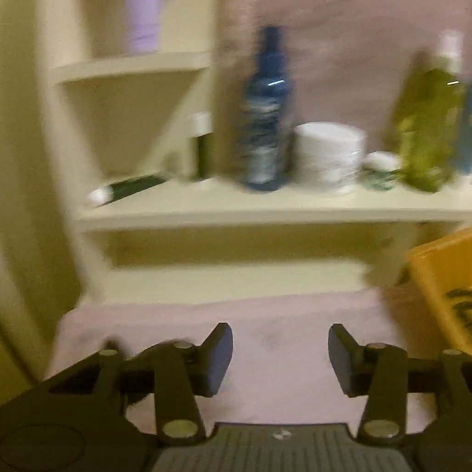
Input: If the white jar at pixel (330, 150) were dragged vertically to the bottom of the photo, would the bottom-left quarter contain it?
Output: no
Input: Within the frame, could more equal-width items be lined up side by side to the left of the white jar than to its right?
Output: yes
